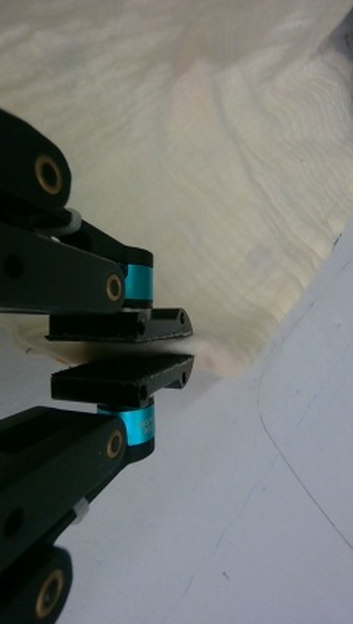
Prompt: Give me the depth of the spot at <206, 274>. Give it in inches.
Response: approximately 5.8 inches

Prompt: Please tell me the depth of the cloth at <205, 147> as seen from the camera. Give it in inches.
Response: approximately 6.1 inches

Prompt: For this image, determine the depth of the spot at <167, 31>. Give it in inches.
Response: approximately 6.0 inches

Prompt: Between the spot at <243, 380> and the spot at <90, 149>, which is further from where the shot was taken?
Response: the spot at <243, 380>

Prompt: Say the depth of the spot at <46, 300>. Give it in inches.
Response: approximately 2.0 inches

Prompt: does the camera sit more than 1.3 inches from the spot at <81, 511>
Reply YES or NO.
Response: YES

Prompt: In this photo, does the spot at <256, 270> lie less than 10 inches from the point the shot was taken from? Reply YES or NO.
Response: YES

